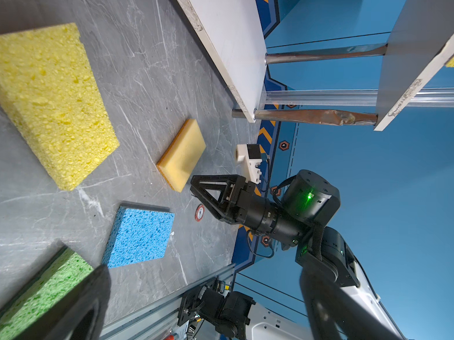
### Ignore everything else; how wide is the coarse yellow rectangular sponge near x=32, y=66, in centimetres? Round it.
Maybe 8 centimetres.

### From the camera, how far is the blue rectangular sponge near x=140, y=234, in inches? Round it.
12 inches.

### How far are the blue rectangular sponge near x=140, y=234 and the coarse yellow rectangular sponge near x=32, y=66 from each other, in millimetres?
229 millimetres or so.

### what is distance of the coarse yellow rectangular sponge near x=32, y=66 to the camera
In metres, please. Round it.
Roughly 0.14 metres.

